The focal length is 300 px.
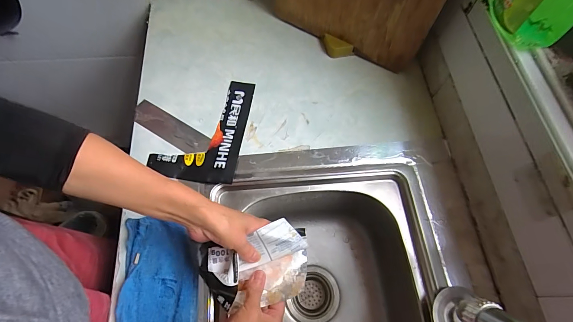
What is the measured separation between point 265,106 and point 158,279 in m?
0.348

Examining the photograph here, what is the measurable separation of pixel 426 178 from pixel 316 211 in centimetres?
22.6

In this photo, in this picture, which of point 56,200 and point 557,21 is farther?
point 56,200

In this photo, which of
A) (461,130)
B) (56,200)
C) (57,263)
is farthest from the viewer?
(56,200)

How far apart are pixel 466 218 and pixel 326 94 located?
0.335 meters

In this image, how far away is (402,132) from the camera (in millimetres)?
585

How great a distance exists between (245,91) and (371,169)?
0.283 metres

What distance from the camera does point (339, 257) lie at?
25.80 inches

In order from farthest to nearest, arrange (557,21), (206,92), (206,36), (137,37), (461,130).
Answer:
(137,37)
(206,36)
(206,92)
(461,130)
(557,21)

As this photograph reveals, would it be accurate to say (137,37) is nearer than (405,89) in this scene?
No

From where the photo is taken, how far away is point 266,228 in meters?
0.449

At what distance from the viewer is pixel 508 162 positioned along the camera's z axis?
1.411ft

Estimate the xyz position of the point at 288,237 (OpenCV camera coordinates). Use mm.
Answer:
(4, 115, 456)

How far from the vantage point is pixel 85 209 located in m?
1.065

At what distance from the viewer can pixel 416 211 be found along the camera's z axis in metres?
0.523

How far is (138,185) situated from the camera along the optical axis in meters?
0.343

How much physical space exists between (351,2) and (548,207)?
451mm

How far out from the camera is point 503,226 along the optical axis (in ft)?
1.463

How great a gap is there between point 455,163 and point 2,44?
109.9cm

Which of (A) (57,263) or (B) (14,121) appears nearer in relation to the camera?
(B) (14,121)

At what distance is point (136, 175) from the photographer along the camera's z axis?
1.121ft

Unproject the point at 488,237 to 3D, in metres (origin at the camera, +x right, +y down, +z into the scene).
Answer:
(0.318, 0.121, 0.480)

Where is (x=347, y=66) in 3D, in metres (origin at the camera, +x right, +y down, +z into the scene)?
(0.131, -0.202, 0.650)
